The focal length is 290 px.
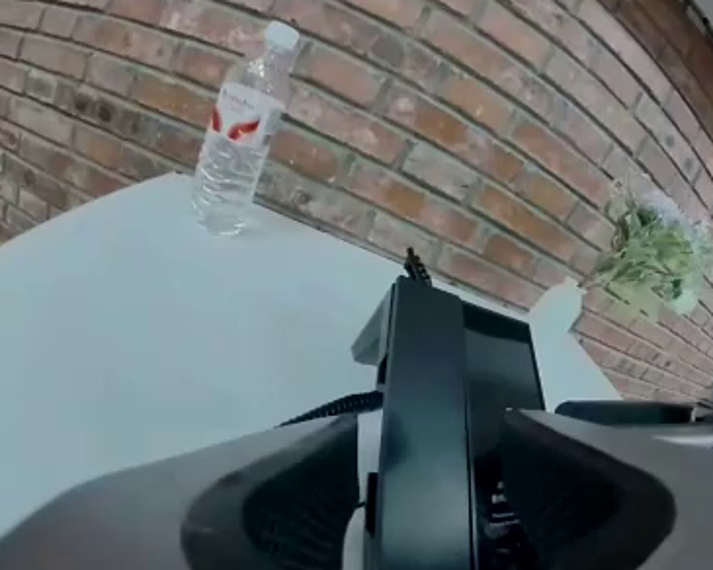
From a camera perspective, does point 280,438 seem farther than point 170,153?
No

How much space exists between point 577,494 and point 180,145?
0.55 m

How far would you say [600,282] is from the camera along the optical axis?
0.31m

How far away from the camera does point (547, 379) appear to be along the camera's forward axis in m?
0.36

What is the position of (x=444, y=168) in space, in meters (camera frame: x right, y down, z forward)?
(0.124, -0.173, 0.401)

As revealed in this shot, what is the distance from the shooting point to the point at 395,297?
17.2 cm

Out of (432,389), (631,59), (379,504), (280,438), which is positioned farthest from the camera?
(631,59)

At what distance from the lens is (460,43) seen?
0.31m

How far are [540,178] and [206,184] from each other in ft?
1.51

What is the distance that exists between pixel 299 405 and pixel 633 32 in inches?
27.07

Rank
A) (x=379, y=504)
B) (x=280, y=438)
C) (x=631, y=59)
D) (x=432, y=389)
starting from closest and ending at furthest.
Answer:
(x=280, y=438) < (x=379, y=504) < (x=432, y=389) < (x=631, y=59)

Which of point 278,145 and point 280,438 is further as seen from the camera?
point 278,145

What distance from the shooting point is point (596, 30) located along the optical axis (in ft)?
0.86

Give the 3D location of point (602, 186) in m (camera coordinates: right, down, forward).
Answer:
(0.417, -0.174, 0.379)

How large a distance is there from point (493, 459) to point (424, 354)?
7.2 cm

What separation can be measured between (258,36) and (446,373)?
467 millimetres

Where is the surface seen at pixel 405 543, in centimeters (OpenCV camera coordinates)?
(1.4, 11.0, 10.2)

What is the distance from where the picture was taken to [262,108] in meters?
0.27

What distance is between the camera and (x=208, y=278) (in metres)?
0.28

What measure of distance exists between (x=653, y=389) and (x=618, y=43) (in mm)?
1024

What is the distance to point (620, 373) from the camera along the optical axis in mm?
596

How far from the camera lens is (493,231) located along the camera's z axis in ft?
1.44

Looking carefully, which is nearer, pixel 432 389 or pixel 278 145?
pixel 432 389
